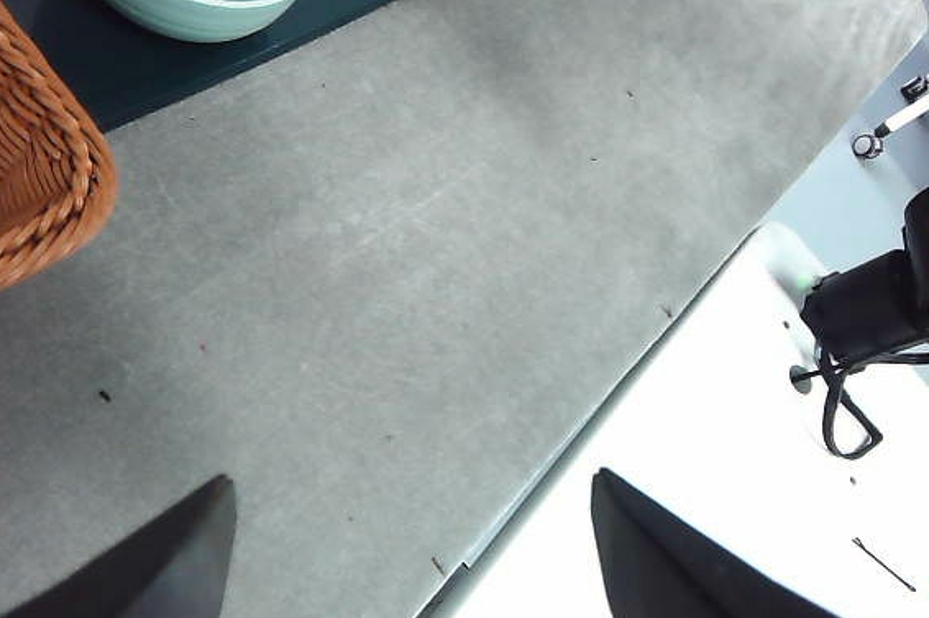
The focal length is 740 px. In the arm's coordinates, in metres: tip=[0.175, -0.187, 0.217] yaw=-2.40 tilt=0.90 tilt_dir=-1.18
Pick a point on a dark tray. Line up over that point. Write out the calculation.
Dark tray: pixel (125, 71)
Where the gripper would land: (216, 606)
Error right in the image ≈ -0.071 m
Error up in the image ≈ 0.225 m
Image right, in the arm's axes = (cos(yaw), sin(yaw)) = (cos(-2.40), sin(-2.40)) = (-0.737, -0.675)
Image up, in the arm's axes = (-sin(yaw), cos(yaw)) = (0.675, -0.737)
Move = error right × image right + error up × image up = -0.071 × (-0.737, -0.675) + 0.225 × (0.675, -0.737) = (0.204, -0.118) m
Goal = tip + move = (0.175, -0.187) + (0.204, -0.118) = (0.379, -0.305) m
Distance to move = √(0.204² + (-0.118)²) = 0.236 m
Lined up to begin with (within 0.02 m)? 0.236 ≥ 0.02, so no
